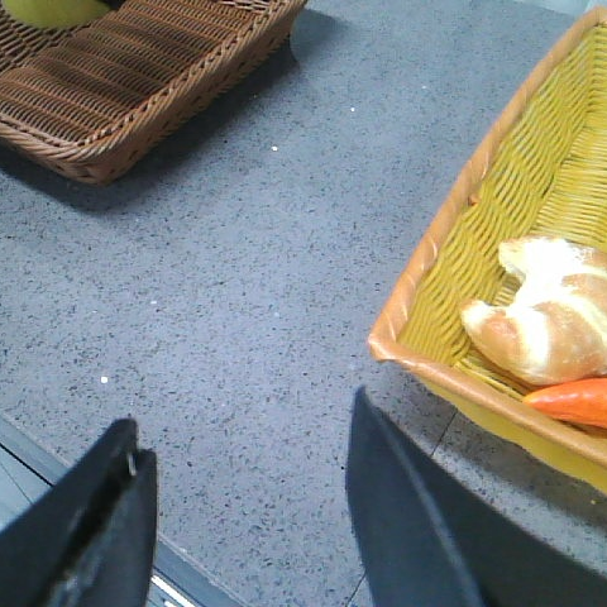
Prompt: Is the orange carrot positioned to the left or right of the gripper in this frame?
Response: I'd say right.

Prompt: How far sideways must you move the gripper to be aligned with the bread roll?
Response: Approximately 15.8 cm to the right.

